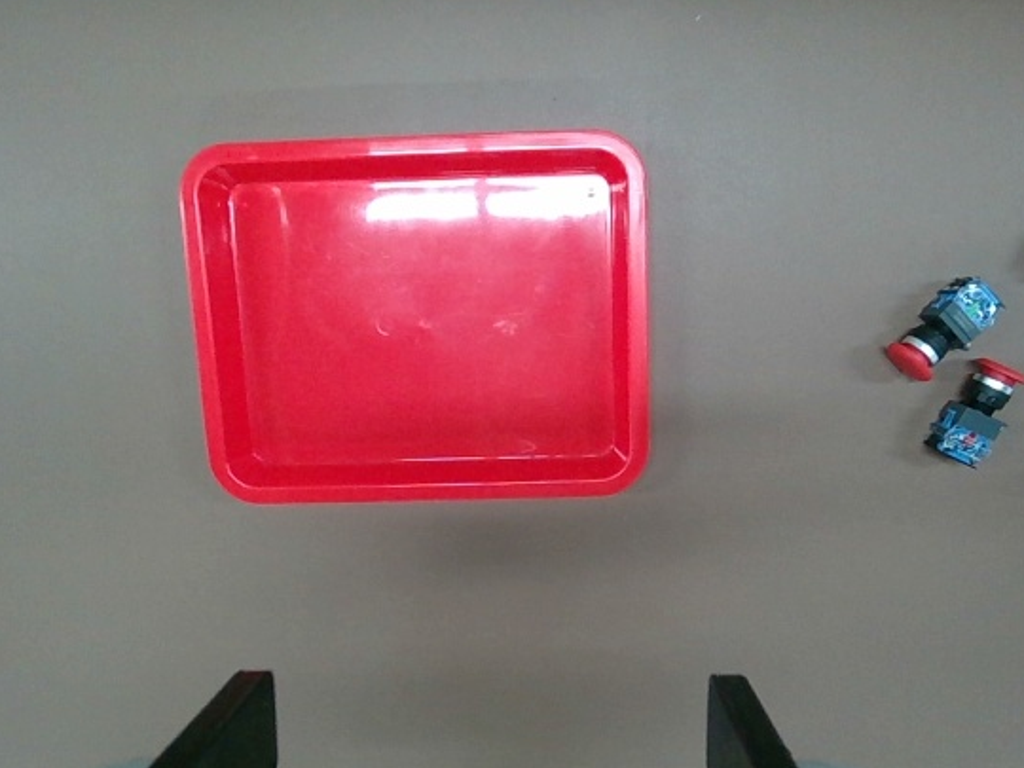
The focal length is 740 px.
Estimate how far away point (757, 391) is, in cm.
56.9
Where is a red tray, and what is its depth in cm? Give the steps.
Location: (423, 308)
Opposite edges: (195, 323), (646, 311)
Size in pixels = sqrt((646 - 195)**2 + (323 - 311)**2) = 451 px
True size ~ 32.8 cm
Depth = focal length * true size / size in pixels = 740 * 32.8 / 451 = 53.8 cm
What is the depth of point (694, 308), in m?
0.56
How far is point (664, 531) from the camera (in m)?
0.59
